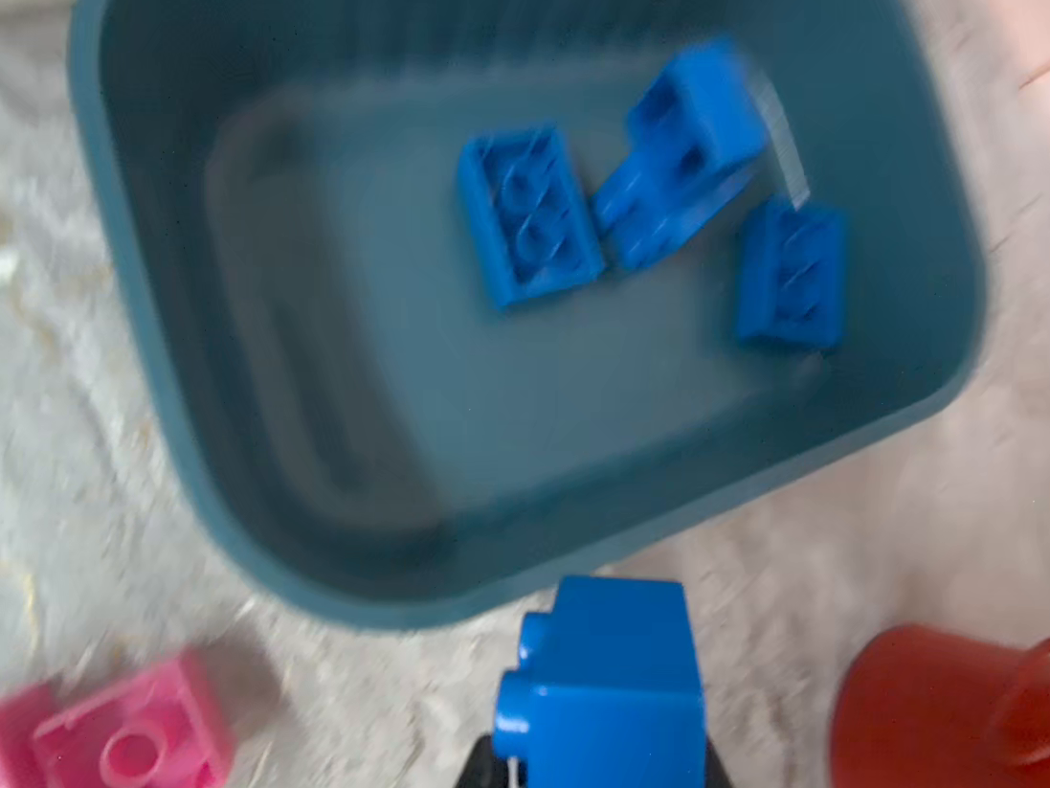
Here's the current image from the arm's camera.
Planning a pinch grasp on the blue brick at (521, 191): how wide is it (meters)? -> Around 0.037 meters, I'd say.
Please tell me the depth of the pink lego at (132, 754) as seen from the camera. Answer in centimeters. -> Estimated at 15.7 centimeters.
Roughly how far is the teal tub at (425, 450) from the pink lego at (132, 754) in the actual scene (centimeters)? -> It comes to 10.1 centimeters.
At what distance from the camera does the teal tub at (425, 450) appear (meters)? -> Roughly 0.203 meters.
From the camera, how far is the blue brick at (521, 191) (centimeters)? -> The depth is 20.8 centimeters.
